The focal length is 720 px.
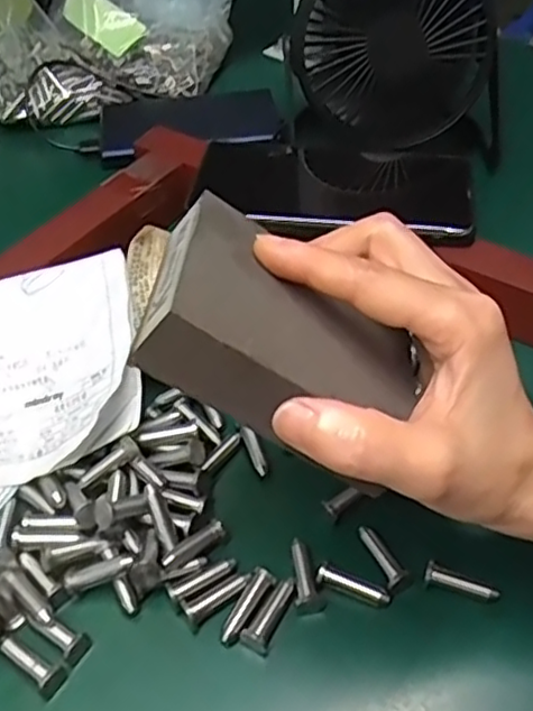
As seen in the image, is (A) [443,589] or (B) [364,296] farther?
(A) [443,589]

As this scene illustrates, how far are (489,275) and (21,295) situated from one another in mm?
239

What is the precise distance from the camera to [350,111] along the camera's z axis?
470mm

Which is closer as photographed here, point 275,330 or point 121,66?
point 275,330

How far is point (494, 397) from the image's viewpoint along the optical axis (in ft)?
0.763

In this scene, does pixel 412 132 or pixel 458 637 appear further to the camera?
pixel 412 132

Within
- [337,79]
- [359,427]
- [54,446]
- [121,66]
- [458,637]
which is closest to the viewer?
[359,427]

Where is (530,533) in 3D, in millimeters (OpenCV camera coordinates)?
(89, 60, 245)

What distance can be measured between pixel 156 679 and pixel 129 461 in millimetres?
90

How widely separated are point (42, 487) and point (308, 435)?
0.552 ft

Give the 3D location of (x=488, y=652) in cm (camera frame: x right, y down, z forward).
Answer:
(8.7, 11.6, 28.8)

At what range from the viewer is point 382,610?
0.299 m

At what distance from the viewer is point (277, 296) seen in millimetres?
239

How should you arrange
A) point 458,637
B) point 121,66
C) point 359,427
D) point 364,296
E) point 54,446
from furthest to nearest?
1. point 121,66
2. point 54,446
3. point 458,637
4. point 364,296
5. point 359,427

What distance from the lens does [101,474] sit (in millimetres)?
334

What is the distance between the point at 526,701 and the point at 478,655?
0.90 inches

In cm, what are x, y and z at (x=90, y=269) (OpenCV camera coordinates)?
(-8.9, -4.4, 37.2)

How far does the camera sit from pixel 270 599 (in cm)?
29.9

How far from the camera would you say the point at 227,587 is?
0.991ft

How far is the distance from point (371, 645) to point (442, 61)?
38.1 cm

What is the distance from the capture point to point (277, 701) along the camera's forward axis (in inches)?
11.57

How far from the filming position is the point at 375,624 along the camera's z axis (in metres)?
0.299

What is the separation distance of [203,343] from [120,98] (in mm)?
402
